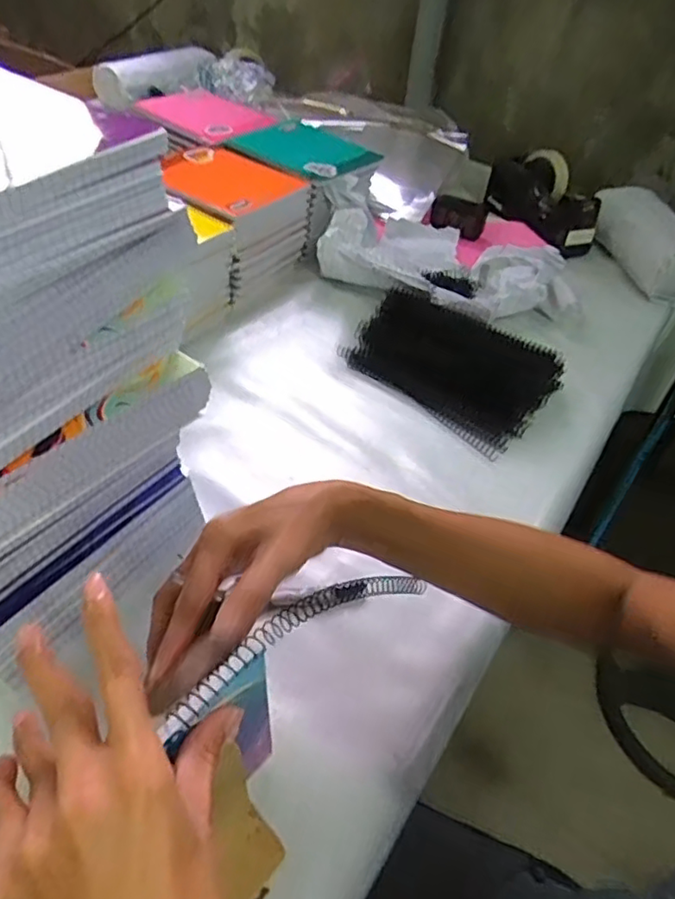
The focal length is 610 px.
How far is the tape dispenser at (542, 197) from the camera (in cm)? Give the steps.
Endpoints: (493, 164), (596, 228)
Physical span ~ 19.8 cm
Span in pixels = sqrt((596 - 493)**2 + (228 - 164)**2) = 121 px
Depth = focal length * physical span / span in pixels = 610 * 19.8 / 121 = 99.8 cm
